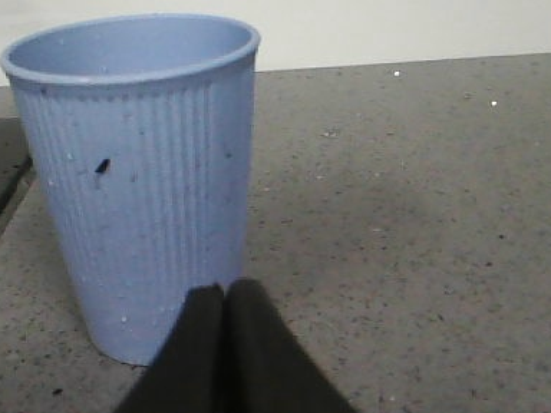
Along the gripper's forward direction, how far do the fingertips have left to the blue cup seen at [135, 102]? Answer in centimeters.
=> Approximately 8.7 centimeters.
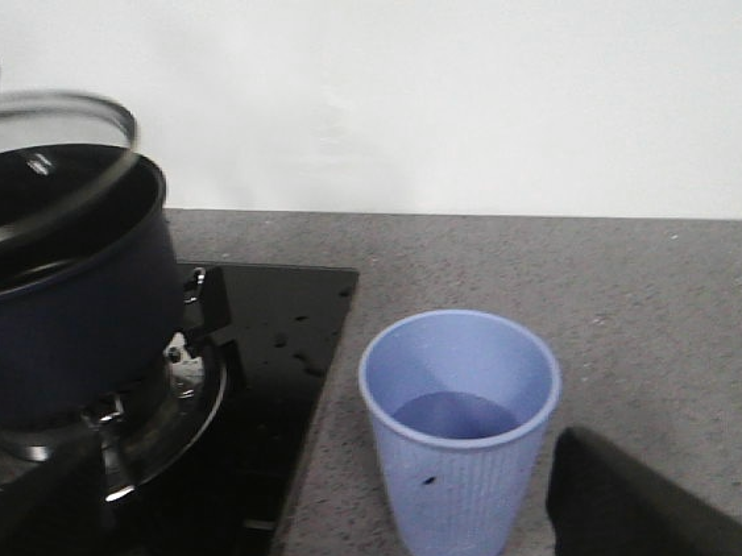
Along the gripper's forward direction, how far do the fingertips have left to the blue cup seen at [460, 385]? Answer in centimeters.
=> Approximately 18.7 centimeters.
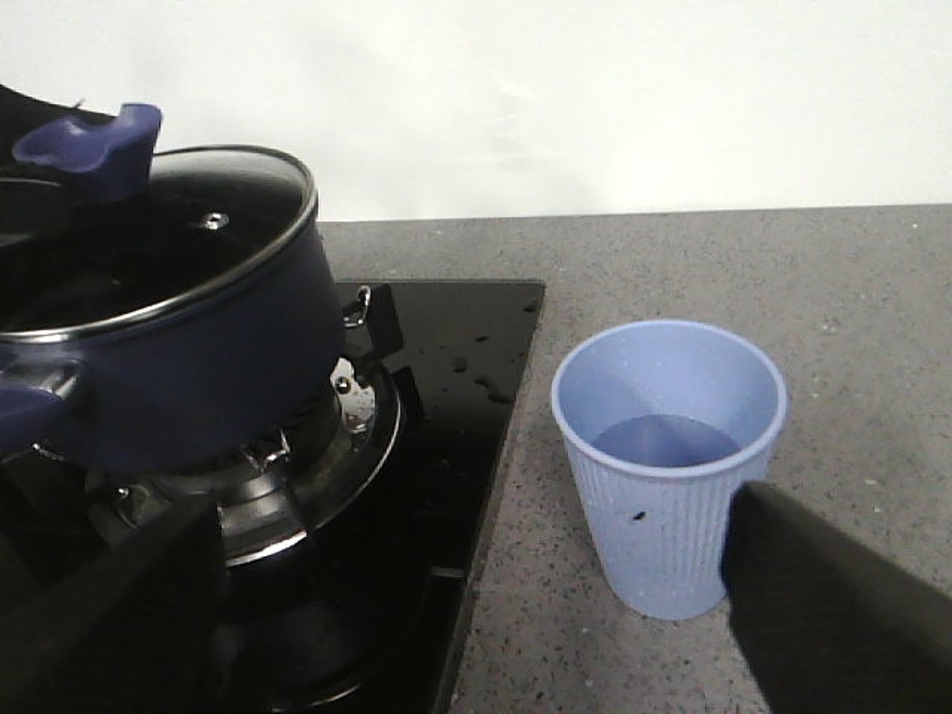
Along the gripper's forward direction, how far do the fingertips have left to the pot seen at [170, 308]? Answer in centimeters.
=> Approximately 17.0 centimeters.
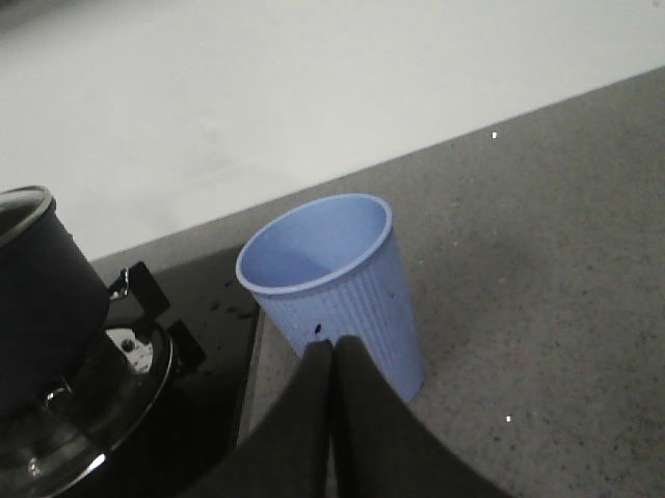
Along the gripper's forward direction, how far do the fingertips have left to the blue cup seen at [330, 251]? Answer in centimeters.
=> Approximately 17.6 centimeters.
